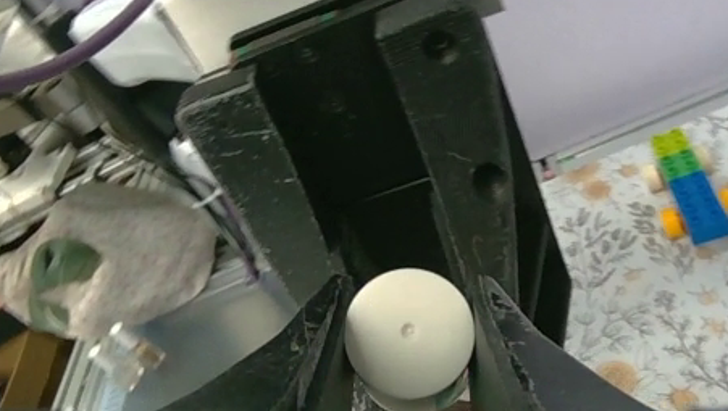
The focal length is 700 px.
**Question:** Distance of the surface at (221, 179) from the lens, in cm? A rough figure will do. Return JSON.
**Answer:** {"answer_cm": 17}

**Question:** Estimate the distance from the camera to the surface at (499, 100). Give it in cm. A rough figure will do. Return JSON.
**Answer:** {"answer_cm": 16}

**Question:** So how far away from us is the surface at (693, 360) in this picture, in cm? A rough figure will do. Return JSON.
**Answer:** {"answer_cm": 52}

**Question:** The surface at (598, 84) closer than 60 cm to the lens? Return JSON.
**Answer:** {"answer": false}

**Question:** what depth is the surface at (339, 315) at
Give it in cm. A rough figure will do. Return JSON.
**Answer:** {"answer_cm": 12}

**Question:** So which is further, the surface at (633, 249) or the surface at (36, 308)? Return JSON.
**Answer:** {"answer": "surface at (36, 308)"}

**Question:** I'm wondering how far the surface at (221, 179) is from the surface at (598, 84). Give it in cm. A rough figure will do. Return JSON.
**Answer:** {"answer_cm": 69}

